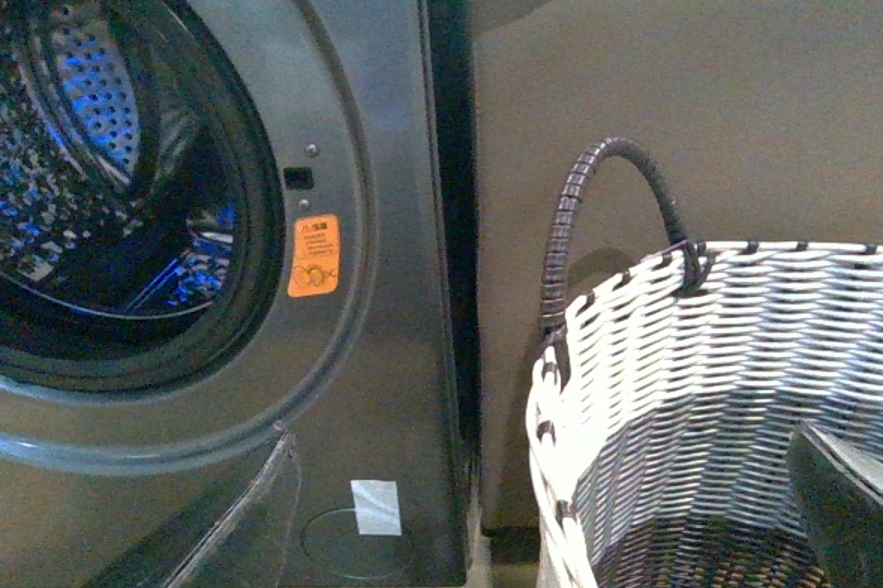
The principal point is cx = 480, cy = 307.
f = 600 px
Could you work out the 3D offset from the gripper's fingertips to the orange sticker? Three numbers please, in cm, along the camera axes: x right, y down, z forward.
(-12.3, -5.9, 31.7)

